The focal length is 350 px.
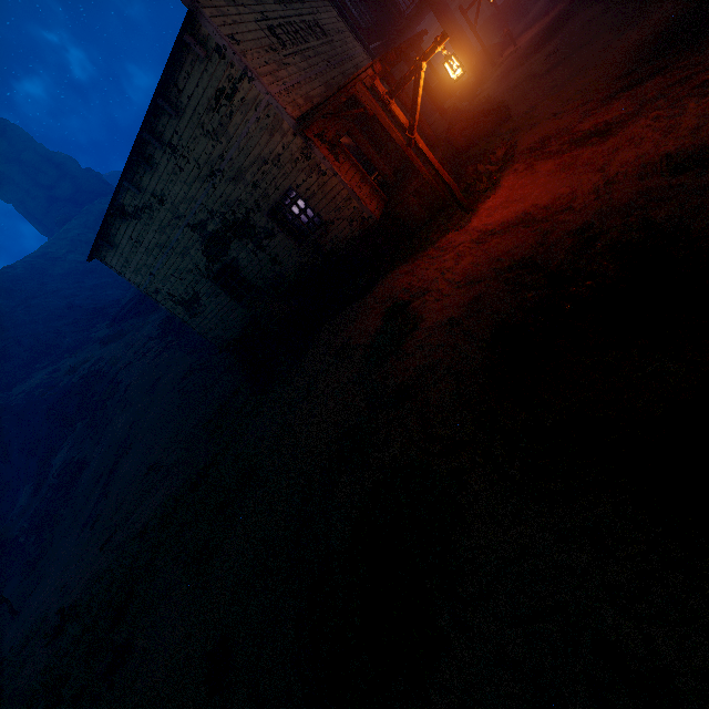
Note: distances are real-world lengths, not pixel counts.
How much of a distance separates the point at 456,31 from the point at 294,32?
14.9 meters

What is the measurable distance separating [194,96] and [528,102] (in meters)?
9.53

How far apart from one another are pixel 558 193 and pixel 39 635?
17758 mm

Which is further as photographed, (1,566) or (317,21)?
(1,566)

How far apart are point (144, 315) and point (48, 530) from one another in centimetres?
2076

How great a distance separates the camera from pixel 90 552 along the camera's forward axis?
13102 mm

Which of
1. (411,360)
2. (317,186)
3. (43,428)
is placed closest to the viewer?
(411,360)

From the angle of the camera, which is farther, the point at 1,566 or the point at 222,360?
the point at 1,566

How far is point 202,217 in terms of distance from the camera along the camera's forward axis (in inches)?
459

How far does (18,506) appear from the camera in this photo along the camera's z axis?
25.8 metres

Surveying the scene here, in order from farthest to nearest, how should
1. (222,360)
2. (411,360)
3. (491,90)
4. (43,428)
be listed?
(43,428), (222,360), (491,90), (411,360)

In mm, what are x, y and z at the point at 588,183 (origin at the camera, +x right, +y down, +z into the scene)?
(3723, -2720, 5633)

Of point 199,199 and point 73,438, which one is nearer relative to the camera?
point 199,199

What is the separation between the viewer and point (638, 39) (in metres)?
7.93

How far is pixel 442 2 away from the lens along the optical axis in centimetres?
2123

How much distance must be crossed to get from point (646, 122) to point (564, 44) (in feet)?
32.1

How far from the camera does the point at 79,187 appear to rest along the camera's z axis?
3125 inches

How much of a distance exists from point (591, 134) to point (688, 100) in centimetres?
159

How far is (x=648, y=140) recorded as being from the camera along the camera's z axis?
17.2 ft

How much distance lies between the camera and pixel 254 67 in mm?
8633

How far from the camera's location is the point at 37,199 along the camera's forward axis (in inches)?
2977

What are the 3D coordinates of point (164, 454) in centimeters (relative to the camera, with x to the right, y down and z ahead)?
(-811, 428, 1512)

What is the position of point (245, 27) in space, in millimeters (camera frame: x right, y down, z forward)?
(-2792, -8376, 9070)
